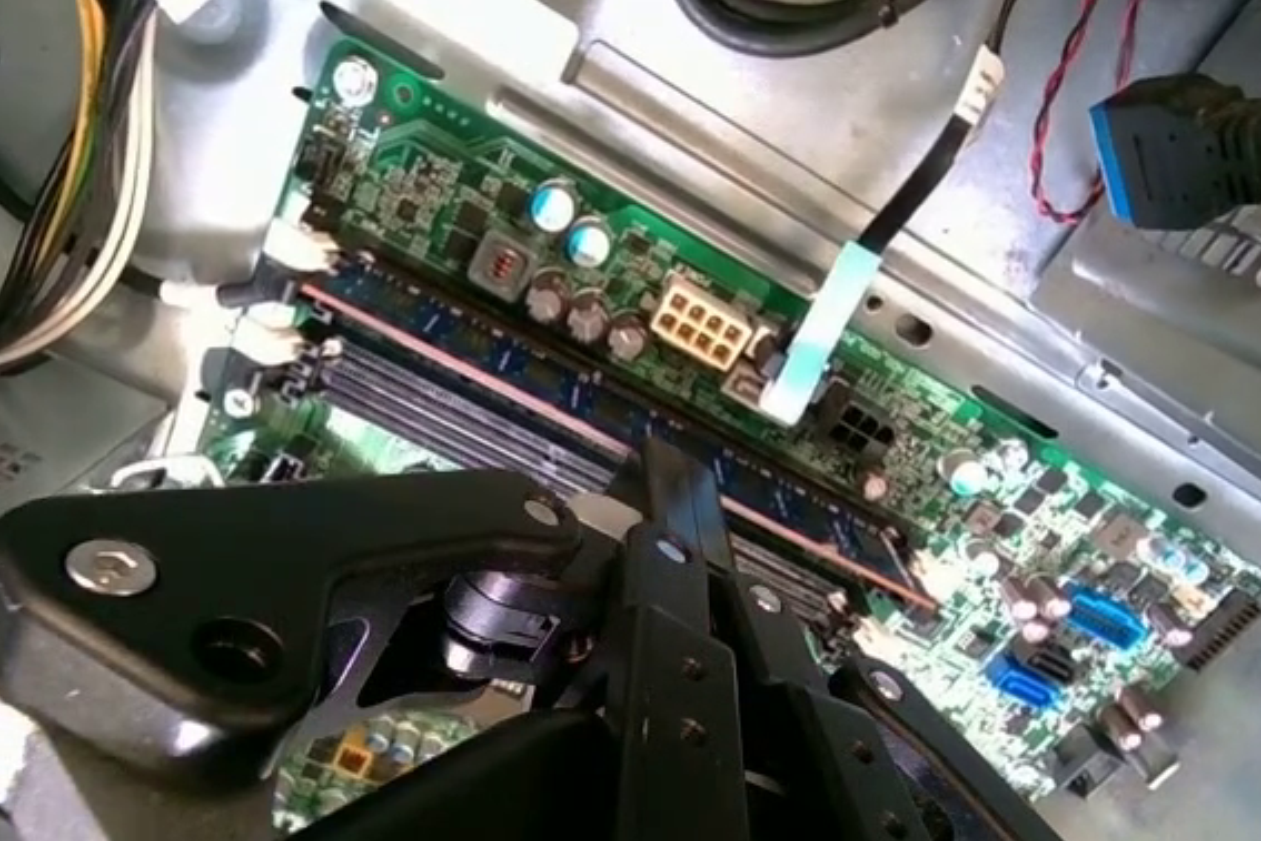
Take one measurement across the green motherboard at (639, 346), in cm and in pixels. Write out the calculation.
True size ~ 24.4 cm
Opposite edges: (307, 127), (1157, 689)
Size in the image = sqrt((1157 - 307)**2 + (689 - 127)**2) = 1019 px
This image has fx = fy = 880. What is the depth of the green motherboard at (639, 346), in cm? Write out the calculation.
Distance = focal length * true size / size in the image = 880 * 24.4 / 1019 = 21.1 cm
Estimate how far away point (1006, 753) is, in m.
0.244
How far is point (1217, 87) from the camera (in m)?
0.131
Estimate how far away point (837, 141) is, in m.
0.184
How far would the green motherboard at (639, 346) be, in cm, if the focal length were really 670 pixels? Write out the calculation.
Distance = focal length * true size / size in the image = 670 * 24.4 / 1019 = 16.0 cm
